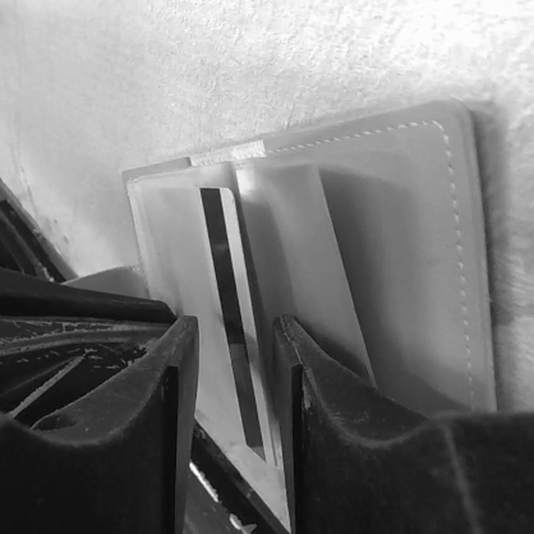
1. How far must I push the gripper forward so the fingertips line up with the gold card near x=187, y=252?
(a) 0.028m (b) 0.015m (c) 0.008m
a
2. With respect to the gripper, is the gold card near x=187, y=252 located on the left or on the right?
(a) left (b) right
a
